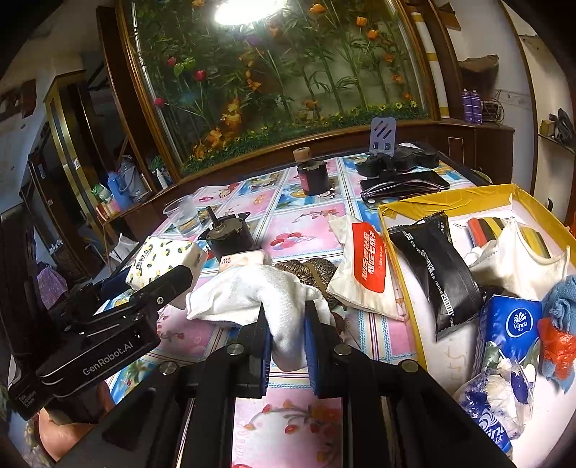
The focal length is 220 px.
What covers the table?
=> The table is covered with a colourful cloth with floral and checked patterns.
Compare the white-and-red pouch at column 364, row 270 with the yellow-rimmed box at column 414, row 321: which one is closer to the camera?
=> Should be the yellow-rimmed box.
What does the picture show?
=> A black robotic gripper holds a white cloth over a patterned table with various small items, next to a yellow-rimmed box full of packets and fabric.
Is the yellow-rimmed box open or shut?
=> The yellow-rimmed box is open at the top.
